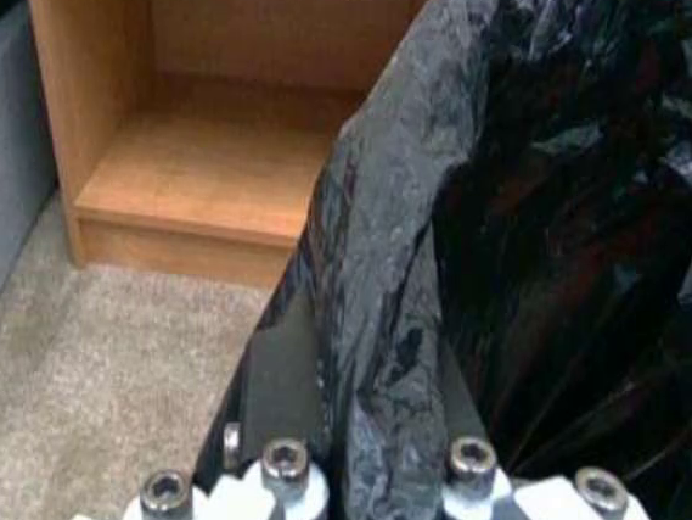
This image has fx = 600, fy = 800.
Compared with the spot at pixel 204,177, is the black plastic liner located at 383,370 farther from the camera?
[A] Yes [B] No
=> [B]
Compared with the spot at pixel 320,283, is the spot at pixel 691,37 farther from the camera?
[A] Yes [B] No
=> [A]
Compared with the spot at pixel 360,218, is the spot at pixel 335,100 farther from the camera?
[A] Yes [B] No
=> [A]
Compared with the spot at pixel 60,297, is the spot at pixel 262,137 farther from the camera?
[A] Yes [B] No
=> [A]
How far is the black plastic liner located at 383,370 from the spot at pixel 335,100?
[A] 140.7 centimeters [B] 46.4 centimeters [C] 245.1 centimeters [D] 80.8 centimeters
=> [D]
